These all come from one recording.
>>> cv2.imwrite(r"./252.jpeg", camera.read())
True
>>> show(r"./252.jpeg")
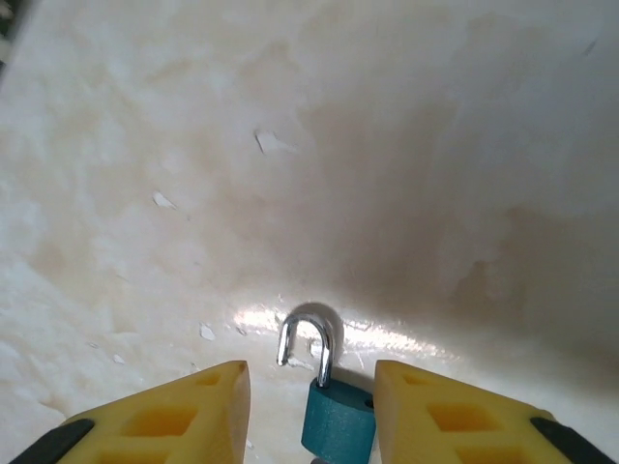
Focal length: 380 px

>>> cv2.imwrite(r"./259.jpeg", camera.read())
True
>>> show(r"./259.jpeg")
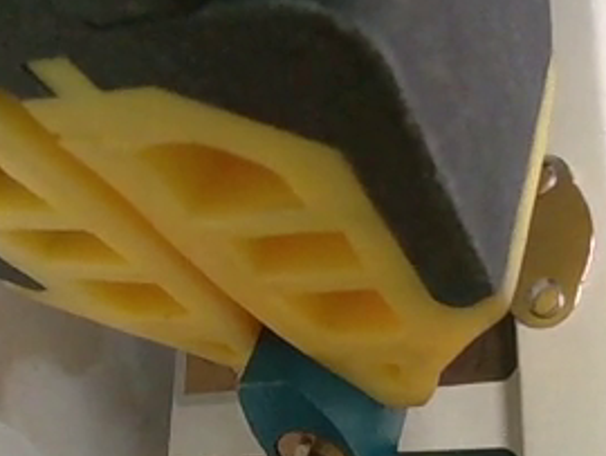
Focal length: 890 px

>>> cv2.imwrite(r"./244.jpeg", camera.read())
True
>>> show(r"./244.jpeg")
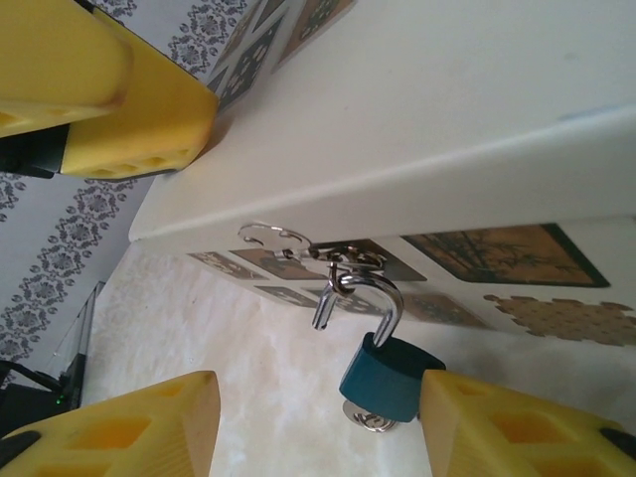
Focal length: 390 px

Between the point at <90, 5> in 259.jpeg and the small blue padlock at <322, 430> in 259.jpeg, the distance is 2.4 in.
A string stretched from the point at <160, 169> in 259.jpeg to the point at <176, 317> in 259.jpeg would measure 1.2 in.
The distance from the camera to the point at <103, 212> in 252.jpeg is 6.3 in.
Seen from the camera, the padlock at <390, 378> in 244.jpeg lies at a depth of 4.0 in.
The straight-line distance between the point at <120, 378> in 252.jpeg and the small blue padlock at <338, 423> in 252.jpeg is 4.3 in.
